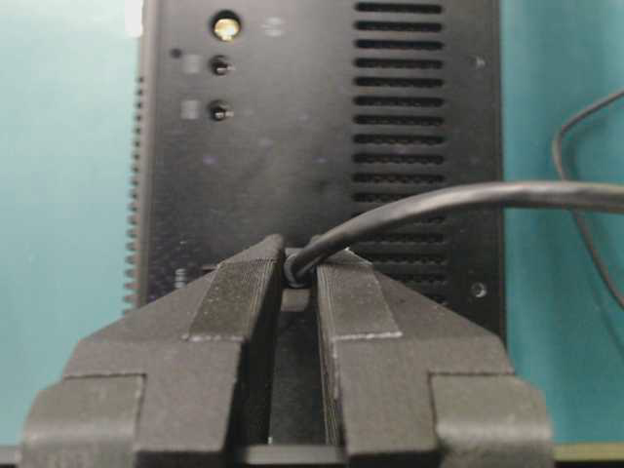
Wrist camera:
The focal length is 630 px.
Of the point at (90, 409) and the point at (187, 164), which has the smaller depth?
the point at (90, 409)

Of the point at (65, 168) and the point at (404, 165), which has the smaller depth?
the point at (404, 165)

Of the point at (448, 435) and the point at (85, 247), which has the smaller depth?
the point at (448, 435)

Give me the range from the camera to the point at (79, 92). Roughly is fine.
0.37 m

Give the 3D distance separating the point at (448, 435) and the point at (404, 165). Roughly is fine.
0.13 m

